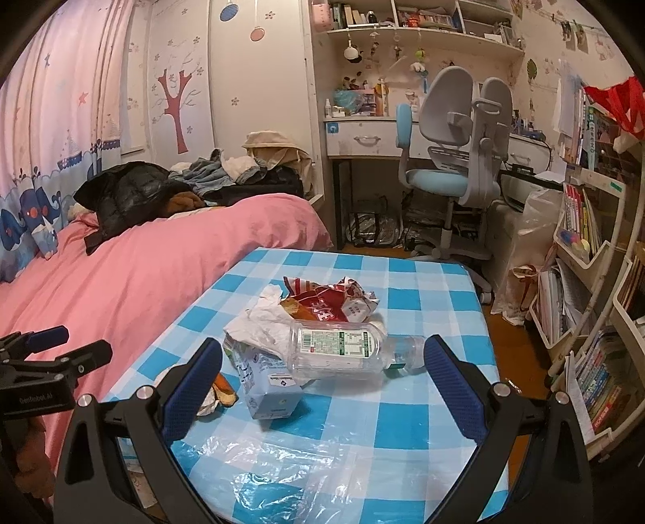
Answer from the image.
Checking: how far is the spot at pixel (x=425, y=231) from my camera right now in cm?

around 133 cm

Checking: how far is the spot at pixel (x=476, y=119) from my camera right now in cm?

around 55 cm

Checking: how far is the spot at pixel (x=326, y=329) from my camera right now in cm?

around 25 cm

